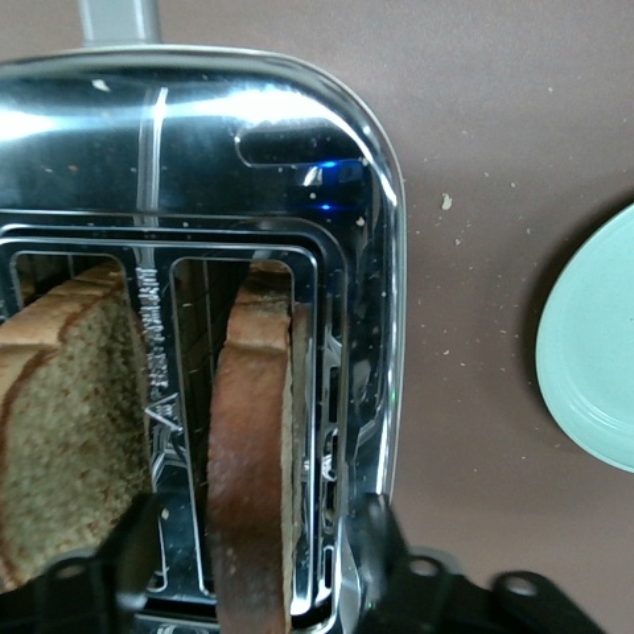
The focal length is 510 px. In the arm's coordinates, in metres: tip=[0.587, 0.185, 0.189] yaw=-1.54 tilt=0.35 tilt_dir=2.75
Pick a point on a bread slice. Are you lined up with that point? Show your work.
Bread slice: pixel (38, 452)
Going straight down, the gripper lands at: (261, 516)
Offset right in the image ≈ -0.062 m
Offset up in the image ≈ 0.030 m
Image right, in the arm's axes = (cos(yaw), sin(yaw)) = (cos(-1.54), sin(-1.54)) = (0.031, -1.000)
Image up, in the arm's axes = (-sin(yaw), cos(yaw)) = (1.000, 0.031)
Move = offset right · image right + offset up · image up = -0.062 · (0.031, -1.000) + 0.030 · (1.000, 0.031) = (0.028, 0.063) m
Goal = tip + move = (0.587, 0.185) + (0.028, 0.063) = (0.615, 0.248) m
Distance to move = √(0.028² + 0.063²) = 0.069 m
Lined up (within 0.02 m)? 0.069 ≥ 0.02, so no
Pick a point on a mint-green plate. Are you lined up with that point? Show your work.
Mint-green plate: pixel (625, 329)
Going straight down, the gripper lands at: (261, 516)
Offset right in the image ≈ 0.190 m
Offset up in the image ≈ -0.011 m (measured in the arm's xy plane; from this camera angle, the point appears above the landing spot)
Image right, in the arm's axes = (cos(yaw), sin(yaw)) = (cos(-1.54), sin(-1.54)) = (0.031, -1.000)
Image up, in the arm's axes = (-sin(yaw), cos(yaw)) = (1.000, 0.031)
Move = offset right · image right + offset up · image up = 0.190 · (0.031, -1.000) + (-0.011) · (1.000, 0.031) = (-0.005, -0.190) m
Goal = tip + move = (0.587, 0.185) + (-0.005, -0.190) = (0.582, -0.005) m
Distance to move = √((-0.005)² + (-0.190)²) = 0.190 m
Lined up (within 0.02 m)? 0.190 ≥ 0.02, so no
